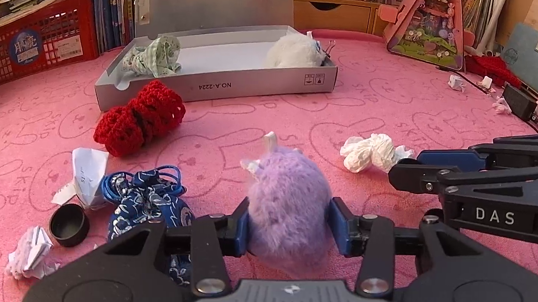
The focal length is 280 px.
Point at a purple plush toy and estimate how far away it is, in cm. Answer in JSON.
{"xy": [290, 238], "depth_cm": 11.7}
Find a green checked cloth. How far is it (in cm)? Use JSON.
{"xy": [156, 59], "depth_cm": 31.8}
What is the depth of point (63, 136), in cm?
23.3
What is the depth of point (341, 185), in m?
0.220
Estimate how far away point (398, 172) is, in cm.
18.4
